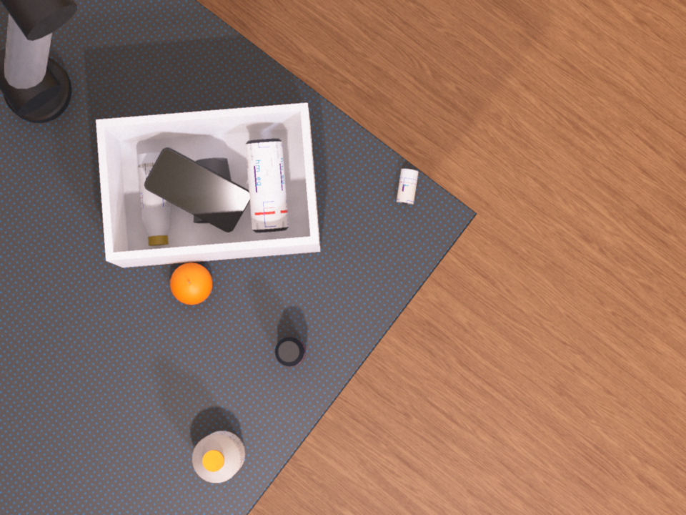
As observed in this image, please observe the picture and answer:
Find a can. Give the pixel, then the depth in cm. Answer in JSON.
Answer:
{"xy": [266, 185], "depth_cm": 230.1}

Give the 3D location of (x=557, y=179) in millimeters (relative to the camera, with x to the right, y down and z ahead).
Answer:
(447, -162, 3338)

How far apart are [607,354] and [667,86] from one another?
1.884 ft

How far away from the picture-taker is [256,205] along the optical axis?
90.86 inches

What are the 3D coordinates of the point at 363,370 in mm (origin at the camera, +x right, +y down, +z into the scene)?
(42, 233, 3314)

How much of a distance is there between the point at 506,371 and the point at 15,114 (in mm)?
1297

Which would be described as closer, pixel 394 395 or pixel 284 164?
pixel 284 164

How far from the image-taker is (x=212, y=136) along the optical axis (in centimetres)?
242.9

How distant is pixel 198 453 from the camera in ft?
7.437

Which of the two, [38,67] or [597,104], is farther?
[597,104]

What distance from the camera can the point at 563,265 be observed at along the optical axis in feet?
10.916

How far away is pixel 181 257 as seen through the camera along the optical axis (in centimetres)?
230.0

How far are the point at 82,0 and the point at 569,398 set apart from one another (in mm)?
1402

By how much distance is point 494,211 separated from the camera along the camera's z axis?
10.939 ft

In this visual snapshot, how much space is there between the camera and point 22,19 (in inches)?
78.54

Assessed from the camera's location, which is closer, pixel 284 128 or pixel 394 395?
pixel 284 128

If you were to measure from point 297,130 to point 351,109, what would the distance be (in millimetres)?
930

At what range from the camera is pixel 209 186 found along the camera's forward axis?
91.78 inches

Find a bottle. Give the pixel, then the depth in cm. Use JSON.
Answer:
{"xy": [153, 204], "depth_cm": 237.8}
